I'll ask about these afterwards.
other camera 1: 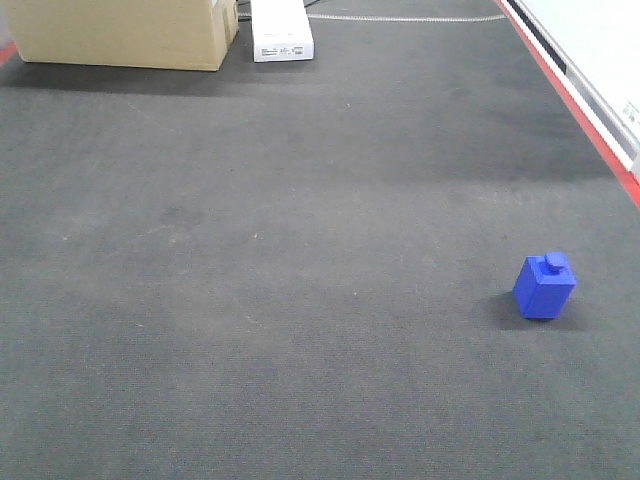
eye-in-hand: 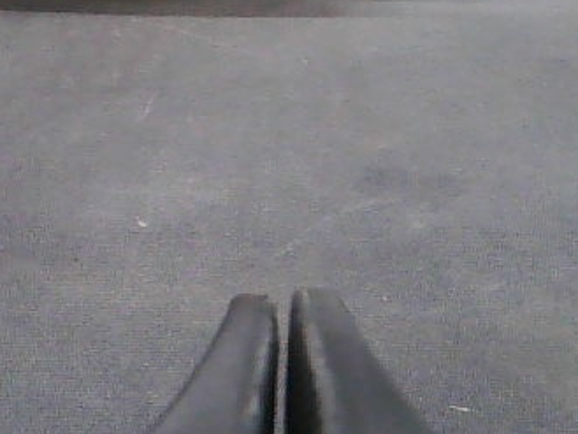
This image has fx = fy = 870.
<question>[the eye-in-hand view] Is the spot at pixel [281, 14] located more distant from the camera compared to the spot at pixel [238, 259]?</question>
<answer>yes</answer>
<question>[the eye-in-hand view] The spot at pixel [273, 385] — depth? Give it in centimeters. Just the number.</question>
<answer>10</answer>
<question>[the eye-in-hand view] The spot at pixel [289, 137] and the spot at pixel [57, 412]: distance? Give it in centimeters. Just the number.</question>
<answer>27</answer>
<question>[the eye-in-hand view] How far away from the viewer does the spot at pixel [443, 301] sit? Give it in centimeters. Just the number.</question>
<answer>41</answer>
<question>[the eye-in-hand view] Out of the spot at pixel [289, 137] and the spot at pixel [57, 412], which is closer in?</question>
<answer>spot at pixel [57, 412]</answer>
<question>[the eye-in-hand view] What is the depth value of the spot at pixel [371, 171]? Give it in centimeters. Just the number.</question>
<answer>52</answer>
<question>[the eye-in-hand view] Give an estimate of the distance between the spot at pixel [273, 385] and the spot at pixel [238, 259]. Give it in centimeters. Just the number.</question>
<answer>34</answer>
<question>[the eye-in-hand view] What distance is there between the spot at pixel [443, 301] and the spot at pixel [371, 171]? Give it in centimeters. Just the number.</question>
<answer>13</answer>
